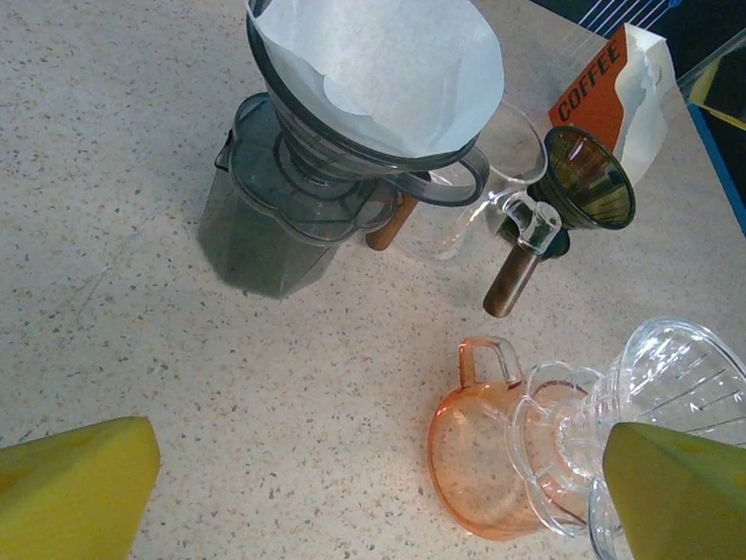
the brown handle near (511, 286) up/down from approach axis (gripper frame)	81 mm down
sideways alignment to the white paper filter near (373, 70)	4 mm left
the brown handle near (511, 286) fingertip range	257 mm
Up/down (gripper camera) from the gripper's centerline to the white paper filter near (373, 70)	up
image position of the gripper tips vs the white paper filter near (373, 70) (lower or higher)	lower
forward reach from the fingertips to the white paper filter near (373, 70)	156 mm
